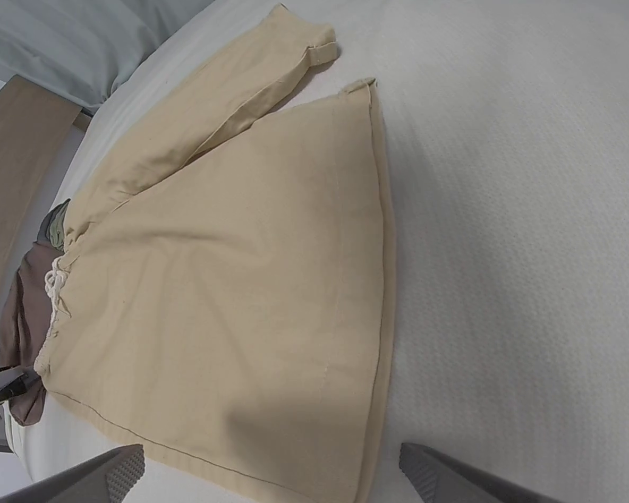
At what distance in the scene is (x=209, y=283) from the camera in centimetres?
16.7

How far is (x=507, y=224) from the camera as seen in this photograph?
10.1 centimetres

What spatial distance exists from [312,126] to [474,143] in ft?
0.296

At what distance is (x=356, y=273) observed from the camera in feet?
0.404

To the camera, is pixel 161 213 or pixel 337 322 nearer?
pixel 337 322

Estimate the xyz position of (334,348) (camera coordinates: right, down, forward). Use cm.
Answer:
(0.9, 4.0, 11.2)

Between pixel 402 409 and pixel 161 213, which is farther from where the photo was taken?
pixel 161 213

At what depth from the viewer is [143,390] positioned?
0.156 m

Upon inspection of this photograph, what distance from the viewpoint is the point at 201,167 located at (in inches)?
7.91

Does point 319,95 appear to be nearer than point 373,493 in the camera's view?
No

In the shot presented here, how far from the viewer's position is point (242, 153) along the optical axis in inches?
7.17

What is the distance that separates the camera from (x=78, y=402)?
193mm

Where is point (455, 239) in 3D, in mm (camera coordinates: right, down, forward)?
(57, -6, 109)

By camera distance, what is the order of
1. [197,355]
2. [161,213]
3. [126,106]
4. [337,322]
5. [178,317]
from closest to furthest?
[337,322]
[197,355]
[178,317]
[161,213]
[126,106]

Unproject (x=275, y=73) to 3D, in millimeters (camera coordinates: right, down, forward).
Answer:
(-27, -146, 210)

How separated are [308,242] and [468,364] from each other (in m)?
0.091

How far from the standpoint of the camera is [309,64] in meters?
0.194

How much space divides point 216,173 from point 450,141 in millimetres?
146

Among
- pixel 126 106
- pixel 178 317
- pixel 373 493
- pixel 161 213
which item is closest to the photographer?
pixel 373 493

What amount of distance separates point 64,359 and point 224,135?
1.053 feet

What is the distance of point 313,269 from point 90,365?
0.255 metres

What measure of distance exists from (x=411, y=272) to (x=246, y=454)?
11.2 cm

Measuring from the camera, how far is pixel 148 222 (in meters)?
0.209
